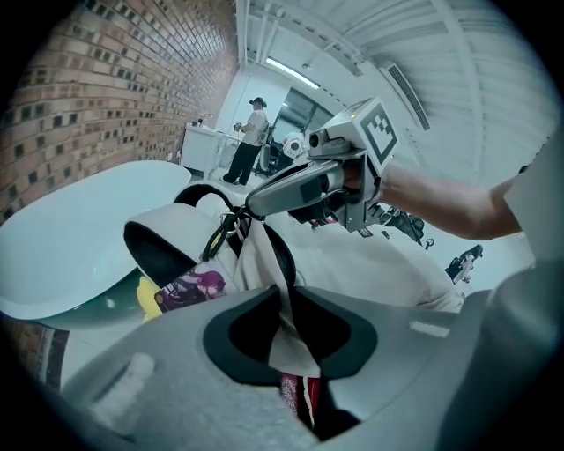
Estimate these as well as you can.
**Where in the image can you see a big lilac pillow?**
I don't see any big lilac pillow in this image.

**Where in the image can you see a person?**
<250, 141>

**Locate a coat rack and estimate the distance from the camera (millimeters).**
I can't tell, because I don't see any coat rack.

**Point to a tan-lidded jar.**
I don't see the tan-lidded jar anywhere in the frame.

